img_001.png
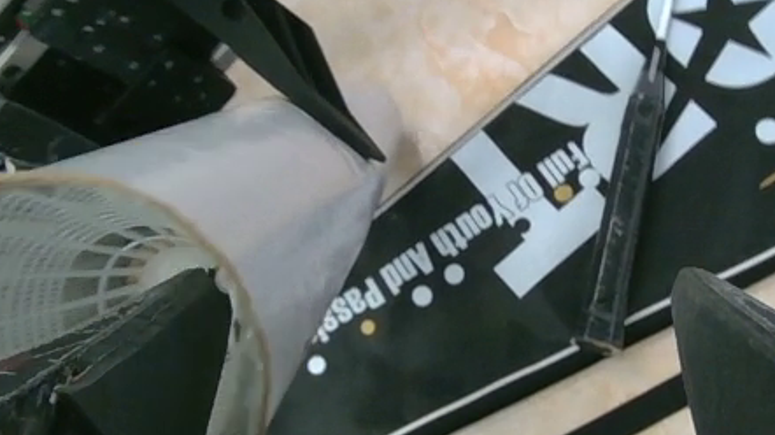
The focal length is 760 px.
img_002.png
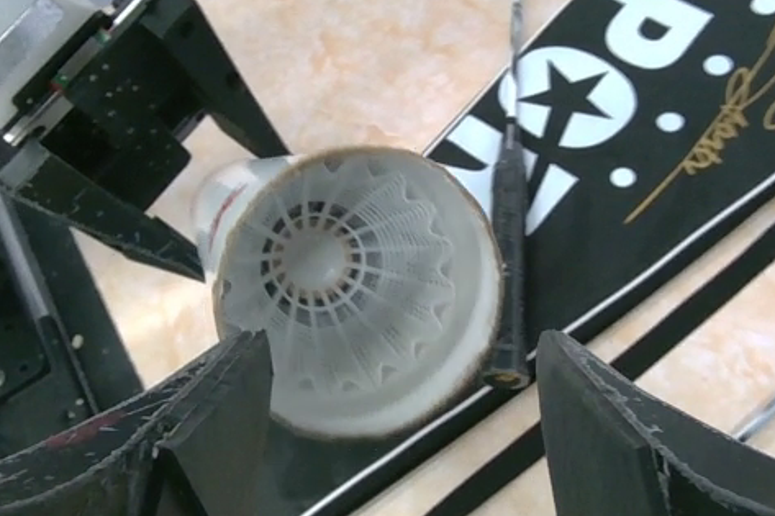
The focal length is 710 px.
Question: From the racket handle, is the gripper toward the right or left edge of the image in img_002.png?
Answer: Left

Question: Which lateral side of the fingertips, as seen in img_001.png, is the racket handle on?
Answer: Right

